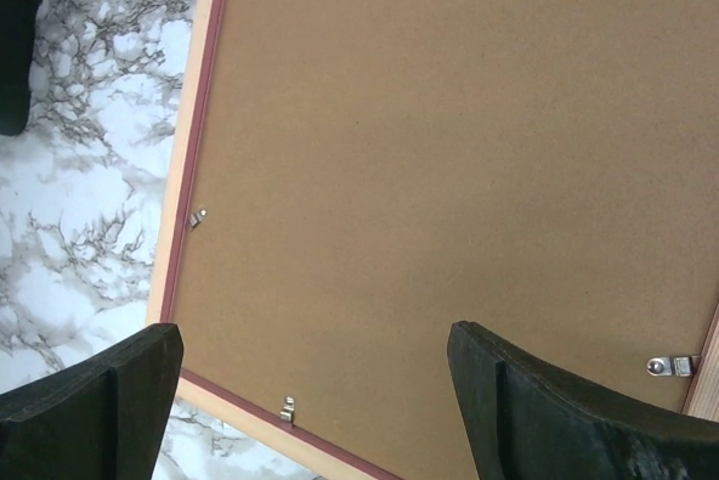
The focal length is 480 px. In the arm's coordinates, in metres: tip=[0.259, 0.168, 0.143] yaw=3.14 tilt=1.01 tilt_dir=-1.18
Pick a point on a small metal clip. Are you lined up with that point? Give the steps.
Small metal clip: at (661, 365)
Where the gripper would land if it went straight down: (438, 311)
Error right in the picture: about 0.097 m
Error up in the picture: about -0.021 m
Picture right, in the arm's axes = (cos(yaw), sin(yaw)) = (cos(3.14), sin(3.14)) = (-1.000, 0.002)
Picture up, in the arm's axes = (-sin(yaw), cos(yaw)) = (-0.002, -1.000)
Move = error right * picture right + error up * picture up = 0.097 * (-1.000, 0.002) + (-0.021) * (-0.002, -1.000) = (-0.097, 0.021) m
New position = tip + move = (0.259, 0.168) + (-0.097, 0.021) = (0.162, 0.189) m
Length of the move = sqrt((-0.097)^2 + 0.021^2) = 0.099 m
Lined up (within 0.02 m)? 0.099 >= 0.02, so no
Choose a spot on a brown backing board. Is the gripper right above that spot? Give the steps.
Brown backing board: at (434, 152)
Where the gripper would land if it went straight down: (438, 311)
Error right in the picture: about -0.001 m
Error up in the picture: about 0.085 m
Picture right, in the arm's axes = (cos(yaw), sin(yaw)) = (cos(3.14), sin(3.14)) = (-1.000, 0.002)
Picture up, in the arm's axes = (-sin(yaw), cos(yaw)) = (-0.002, -1.000)
Move = error right * picture right + error up * picture up = -0.001 * (-1.000, 0.002) + 0.085 * (-0.002, -1.000) = (0.001, -0.085) m
New position = tip + move = (0.259, 0.168) + (0.001, -0.085) = (0.260, 0.083) m
Length of the move = sqrt(0.001^2 + (-0.085)^2) = 0.085 m
Lined up (within 0.02 m)? 0.085 >= 0.02, so no
